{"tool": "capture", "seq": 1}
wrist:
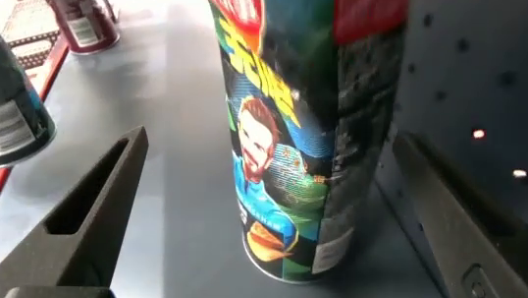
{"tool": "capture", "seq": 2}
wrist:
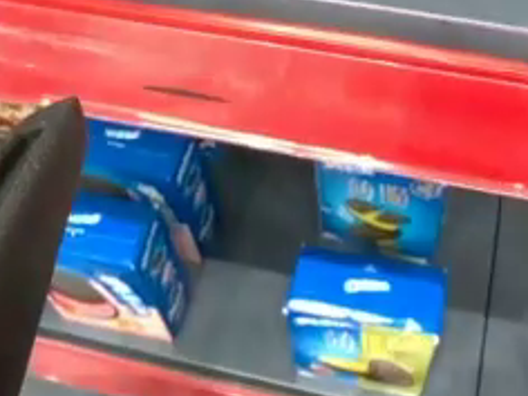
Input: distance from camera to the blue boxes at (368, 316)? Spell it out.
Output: Nineteen inches
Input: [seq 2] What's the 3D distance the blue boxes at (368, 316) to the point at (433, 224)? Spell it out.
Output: Five inches
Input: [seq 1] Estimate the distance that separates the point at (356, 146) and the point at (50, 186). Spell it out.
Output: Eleven inches
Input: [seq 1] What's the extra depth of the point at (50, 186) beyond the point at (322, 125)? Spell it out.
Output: Six inches
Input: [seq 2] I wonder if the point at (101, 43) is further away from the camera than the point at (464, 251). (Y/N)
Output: N
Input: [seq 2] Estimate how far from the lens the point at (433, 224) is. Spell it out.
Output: Twenty-three inches
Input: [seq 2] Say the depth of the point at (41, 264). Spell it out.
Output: Four inches
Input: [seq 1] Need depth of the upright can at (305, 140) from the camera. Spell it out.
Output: Four inches
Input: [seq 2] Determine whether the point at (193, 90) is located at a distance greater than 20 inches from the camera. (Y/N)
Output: N
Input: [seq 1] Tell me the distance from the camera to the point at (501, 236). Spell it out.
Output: Three inches
